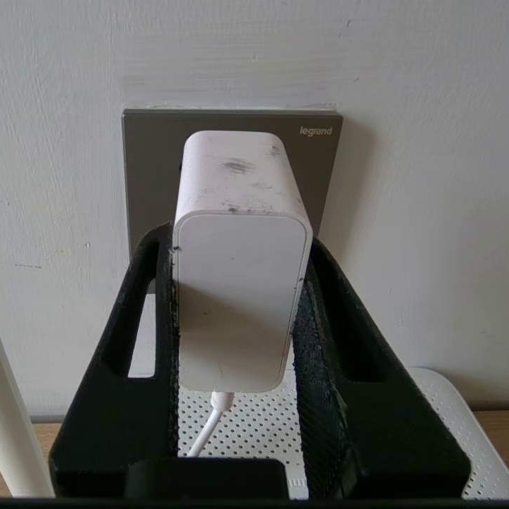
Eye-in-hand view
With y measured upward from the image's bottom edge, which of the white adapter or the dark-grey wall socket comes first when sorting by y ascending? The white adapter.
After a 90-degree counterclockwise rotation of the image, is the dark-grey wall socket positioned below or above the white adapter? Below.
Suppose the dark-grey wall socket gets towed away from the white adapter. Which side of the dark-grey wall socket is at the front, right or left? Left.
Suppose a cable pulls the white adapter and the dark-grey wall socket toward the lens at the same speed. Does the white adapter arrive first? Yes.
If y increases upward from the bottom of the image, is the y of the dark-grey wall socket minus the y of the white adapter positive or negative? Positive.
